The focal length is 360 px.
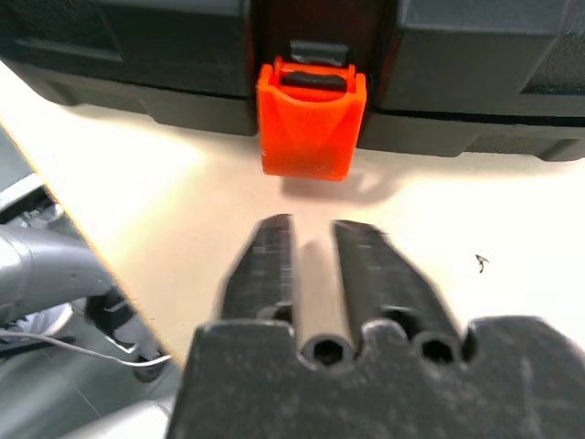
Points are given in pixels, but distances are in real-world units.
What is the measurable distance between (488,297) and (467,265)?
0.48 inches

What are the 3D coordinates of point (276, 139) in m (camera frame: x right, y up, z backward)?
(-0.003, 0.021, -0.099)

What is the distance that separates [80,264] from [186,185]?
0.355 metres

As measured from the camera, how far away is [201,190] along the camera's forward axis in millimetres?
130

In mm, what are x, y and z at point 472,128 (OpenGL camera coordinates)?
(54, 26, -106)

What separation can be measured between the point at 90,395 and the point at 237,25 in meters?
0.877

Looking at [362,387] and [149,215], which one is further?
[149,215]

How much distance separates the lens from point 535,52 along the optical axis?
0.081 meters

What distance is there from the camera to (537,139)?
0.118m

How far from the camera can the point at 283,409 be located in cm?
4.8

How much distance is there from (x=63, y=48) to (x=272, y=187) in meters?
0.073

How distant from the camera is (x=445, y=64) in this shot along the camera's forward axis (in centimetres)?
8.6

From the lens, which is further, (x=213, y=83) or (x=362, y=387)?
(x=213, y=83)

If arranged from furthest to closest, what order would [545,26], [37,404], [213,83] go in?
[37,404] → [213,83] → [545,26]

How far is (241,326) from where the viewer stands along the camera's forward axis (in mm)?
60

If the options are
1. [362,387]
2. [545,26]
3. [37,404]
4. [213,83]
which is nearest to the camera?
[362,387]

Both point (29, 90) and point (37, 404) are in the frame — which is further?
point (37, 404)

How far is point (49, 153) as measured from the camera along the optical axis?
0.134m

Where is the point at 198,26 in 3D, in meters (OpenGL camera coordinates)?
(-0.021, 0.044, -0.083)

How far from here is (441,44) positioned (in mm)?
81

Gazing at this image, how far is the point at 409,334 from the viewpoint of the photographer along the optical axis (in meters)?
0.067

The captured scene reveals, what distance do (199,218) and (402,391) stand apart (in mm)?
94

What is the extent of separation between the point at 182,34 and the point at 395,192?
0.085 meters
